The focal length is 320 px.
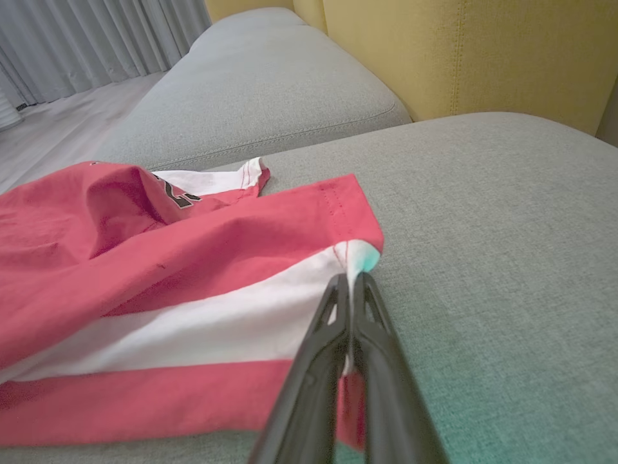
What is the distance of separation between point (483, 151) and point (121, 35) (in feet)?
12.045

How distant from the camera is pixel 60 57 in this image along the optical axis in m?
3.091

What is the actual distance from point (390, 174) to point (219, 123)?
0.357m

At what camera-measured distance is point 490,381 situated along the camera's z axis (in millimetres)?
124

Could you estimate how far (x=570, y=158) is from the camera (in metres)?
0.248

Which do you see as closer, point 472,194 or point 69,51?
point 472,194

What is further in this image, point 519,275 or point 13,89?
point 13,89

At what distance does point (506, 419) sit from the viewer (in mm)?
111

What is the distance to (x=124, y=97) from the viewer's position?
2623 millimetres

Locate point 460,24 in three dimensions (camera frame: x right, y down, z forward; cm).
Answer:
(19.7, -27.0, 40.8)

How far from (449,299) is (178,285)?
0.137m

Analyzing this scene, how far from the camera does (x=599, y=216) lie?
0.185 m

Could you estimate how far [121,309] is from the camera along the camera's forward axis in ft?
0.530

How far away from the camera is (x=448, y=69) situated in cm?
44.9

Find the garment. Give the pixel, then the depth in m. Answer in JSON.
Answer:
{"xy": [64, 257], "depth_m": 0.204}

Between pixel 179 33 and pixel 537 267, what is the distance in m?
3.651

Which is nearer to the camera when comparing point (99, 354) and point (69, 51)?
point (99, 354)

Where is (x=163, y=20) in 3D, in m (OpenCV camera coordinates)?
(-1.252, -1.837, 3.018)
